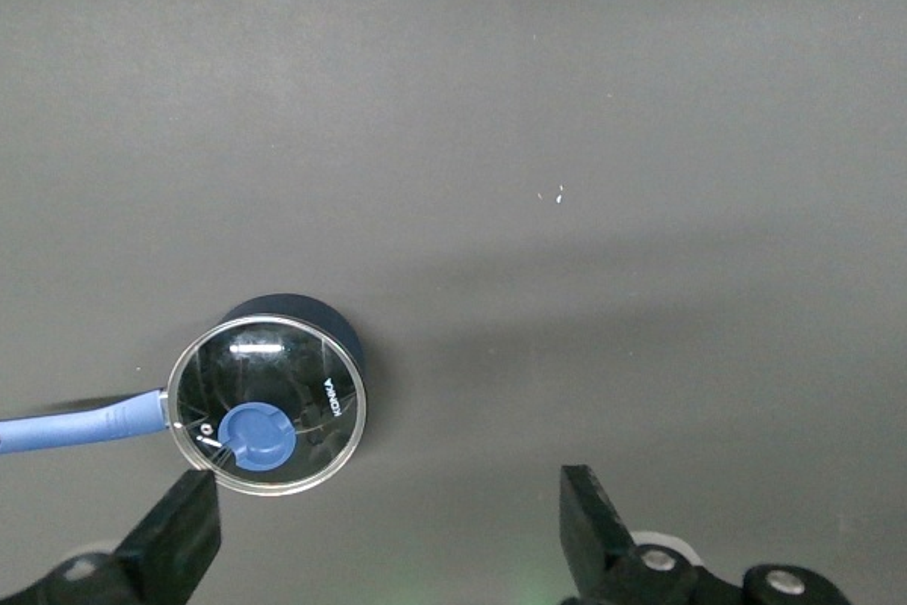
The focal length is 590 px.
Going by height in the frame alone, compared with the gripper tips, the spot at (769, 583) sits lower.
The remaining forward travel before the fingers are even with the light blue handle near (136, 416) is 34.7 cm.
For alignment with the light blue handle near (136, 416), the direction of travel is left.
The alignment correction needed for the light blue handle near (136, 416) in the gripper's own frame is 25.0 cm left and 8.7 cm down.
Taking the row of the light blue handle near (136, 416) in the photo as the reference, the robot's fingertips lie below it.
